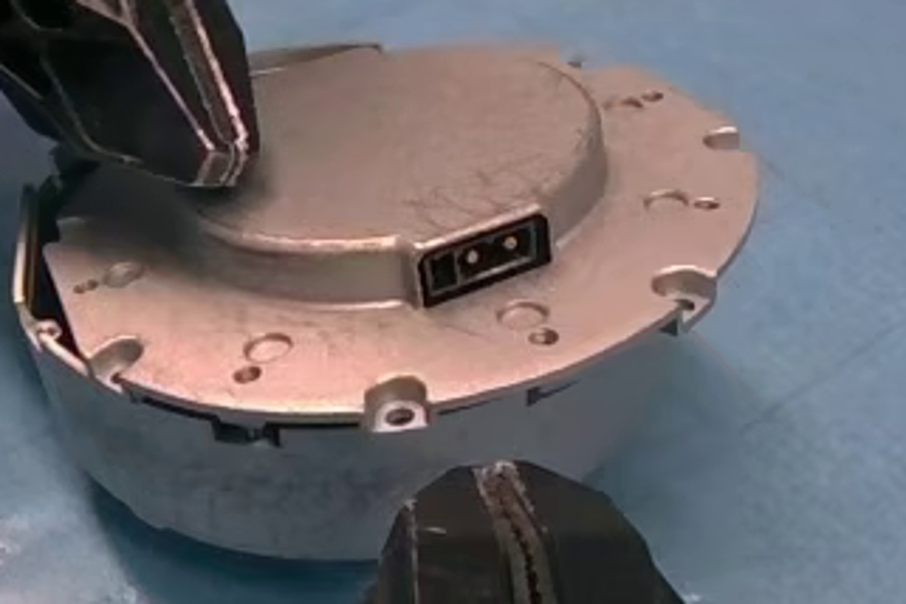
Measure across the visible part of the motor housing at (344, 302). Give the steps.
Physical span ≈ 8.9 cm
Edge pixels: (15, 302), (715, 302)
Apparent span = 715 - 15 = 700 px
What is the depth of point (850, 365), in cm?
18.5
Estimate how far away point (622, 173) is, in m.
0.15
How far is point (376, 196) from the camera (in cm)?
13.7
